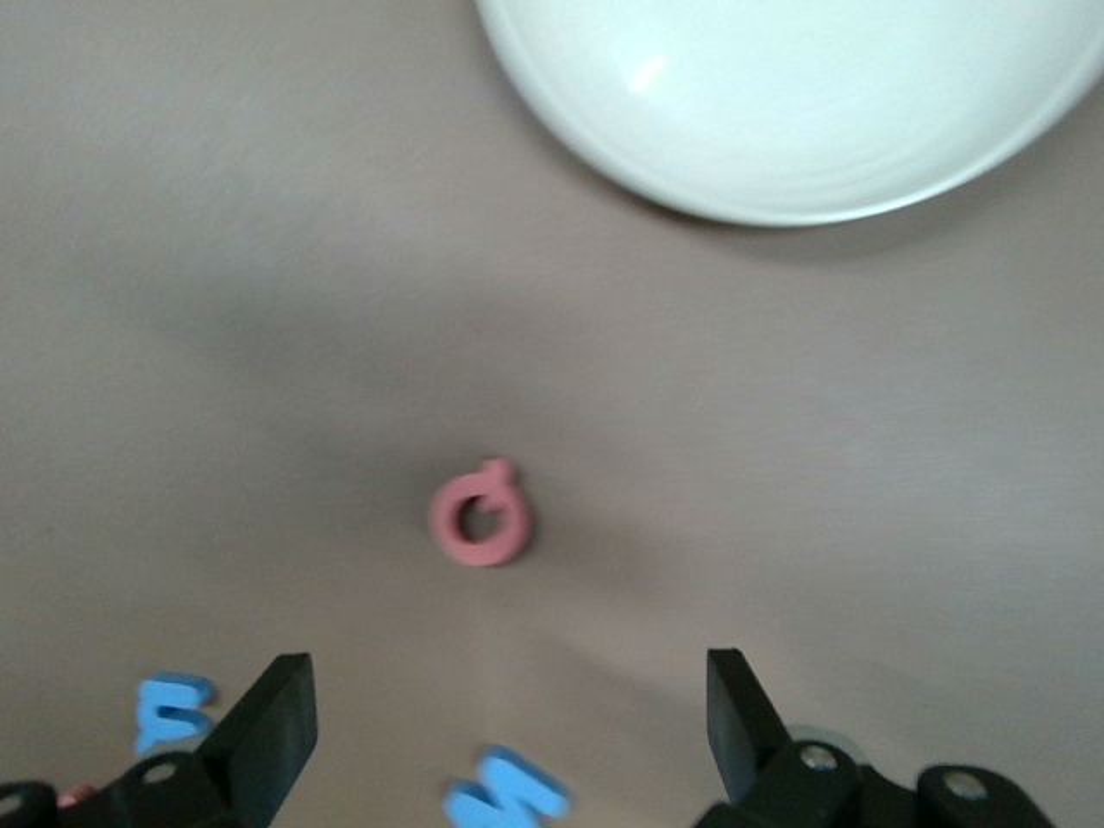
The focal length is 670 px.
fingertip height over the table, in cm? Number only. 7.7
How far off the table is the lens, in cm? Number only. 23.6
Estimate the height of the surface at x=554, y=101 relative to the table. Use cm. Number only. 2.1
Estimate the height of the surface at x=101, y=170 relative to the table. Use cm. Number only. 0.0
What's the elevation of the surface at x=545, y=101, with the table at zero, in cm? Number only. 2.2
